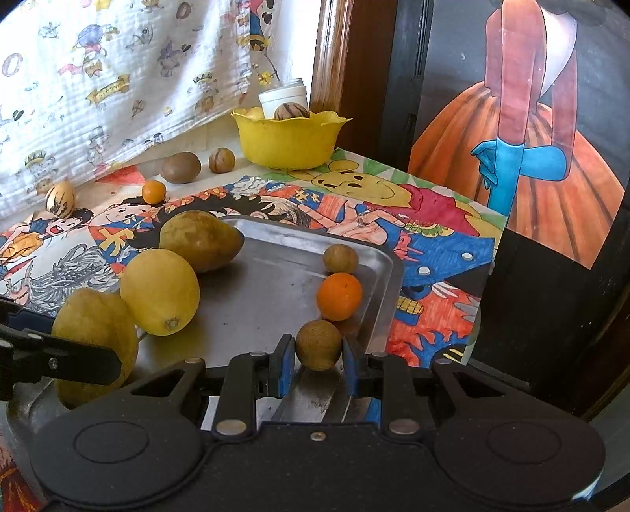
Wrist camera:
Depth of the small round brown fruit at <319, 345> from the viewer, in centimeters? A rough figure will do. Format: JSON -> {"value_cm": 14}
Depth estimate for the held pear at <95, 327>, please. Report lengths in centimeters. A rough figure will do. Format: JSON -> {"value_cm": 11}
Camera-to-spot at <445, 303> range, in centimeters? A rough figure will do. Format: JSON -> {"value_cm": 23}
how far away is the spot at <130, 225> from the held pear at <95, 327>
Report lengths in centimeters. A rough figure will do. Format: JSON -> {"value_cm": 22}
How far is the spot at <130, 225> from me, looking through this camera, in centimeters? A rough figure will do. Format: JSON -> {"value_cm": 29}
